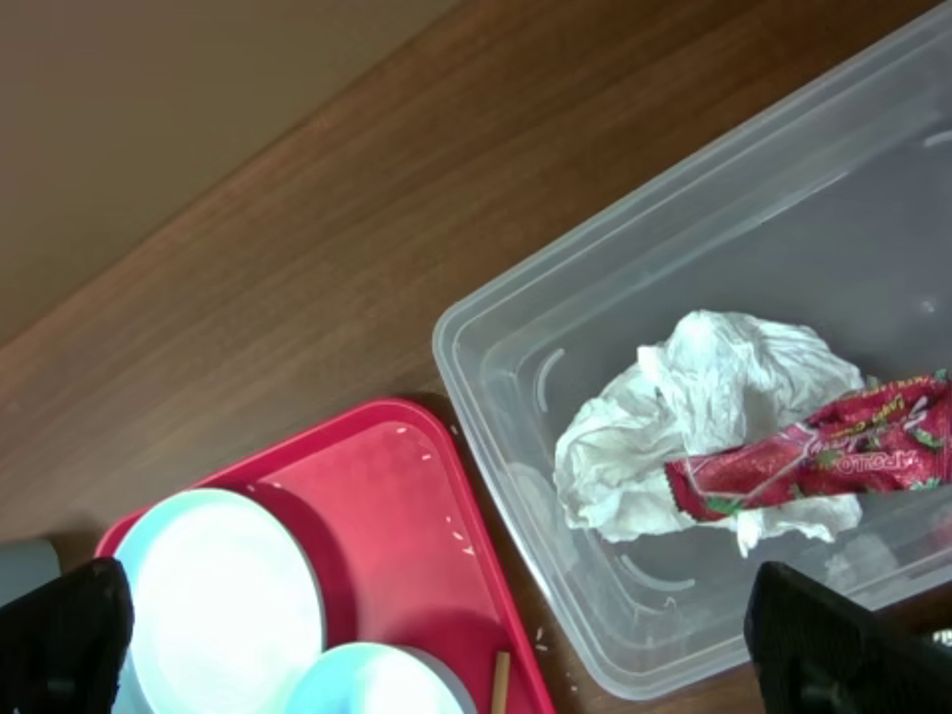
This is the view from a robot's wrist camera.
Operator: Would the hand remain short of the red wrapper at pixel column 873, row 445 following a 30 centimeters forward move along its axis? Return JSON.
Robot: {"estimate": false}
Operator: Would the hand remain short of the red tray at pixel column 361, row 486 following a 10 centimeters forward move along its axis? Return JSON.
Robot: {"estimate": true}
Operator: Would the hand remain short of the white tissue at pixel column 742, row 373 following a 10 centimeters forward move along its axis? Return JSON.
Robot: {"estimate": true}
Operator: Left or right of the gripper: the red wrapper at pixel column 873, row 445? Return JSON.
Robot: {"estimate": "right"}
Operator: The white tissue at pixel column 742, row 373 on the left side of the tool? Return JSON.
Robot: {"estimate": false}
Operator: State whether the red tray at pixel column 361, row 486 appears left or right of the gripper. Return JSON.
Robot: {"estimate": "left"}
